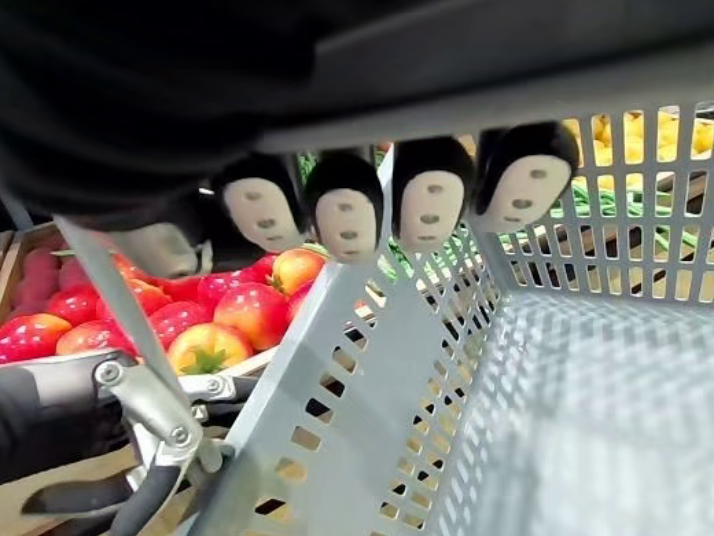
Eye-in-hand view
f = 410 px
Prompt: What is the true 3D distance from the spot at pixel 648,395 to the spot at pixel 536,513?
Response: Straight line: 10.4 centimeters.

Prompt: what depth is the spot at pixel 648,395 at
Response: It's 27.2 centimeters away.

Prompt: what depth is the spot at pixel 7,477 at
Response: 15.2 centimeters.

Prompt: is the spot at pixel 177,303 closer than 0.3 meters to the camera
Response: No.

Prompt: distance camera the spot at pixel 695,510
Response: It's roughly 24.0 centimeters from the lens.

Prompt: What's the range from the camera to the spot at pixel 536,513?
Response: Maybe 25.6 centimeters.

